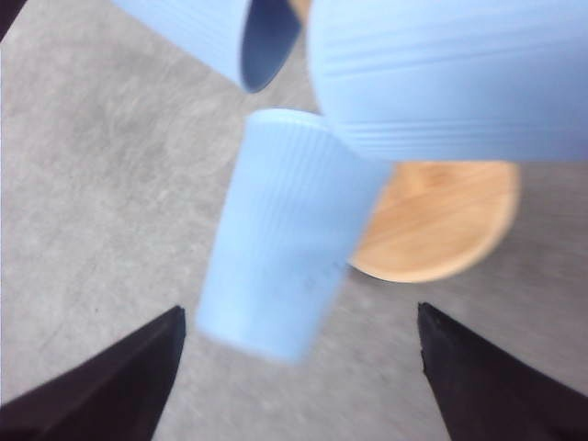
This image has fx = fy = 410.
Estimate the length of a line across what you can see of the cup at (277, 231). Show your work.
Physical size ~ 6.3 cm
Edges: (224, 208), (346, 262)
Apparent size = sqrt((346 - 224)**2 + (262 - 208)**2) = 133 px
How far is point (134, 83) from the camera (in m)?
0.503
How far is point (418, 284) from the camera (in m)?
0.311
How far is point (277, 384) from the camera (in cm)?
33.0
